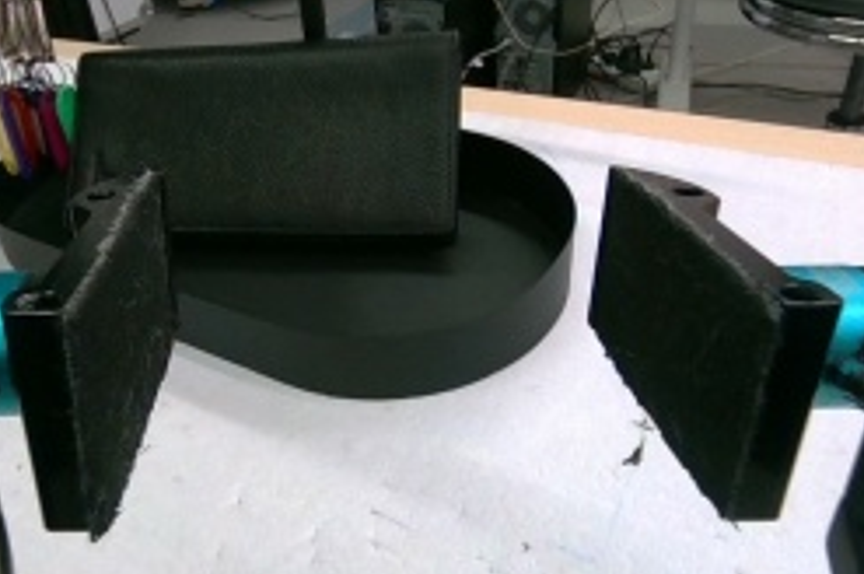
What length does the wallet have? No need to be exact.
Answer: 181 millimetres
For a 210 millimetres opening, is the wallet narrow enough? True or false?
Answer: True
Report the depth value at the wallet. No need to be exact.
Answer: 341 millimetres
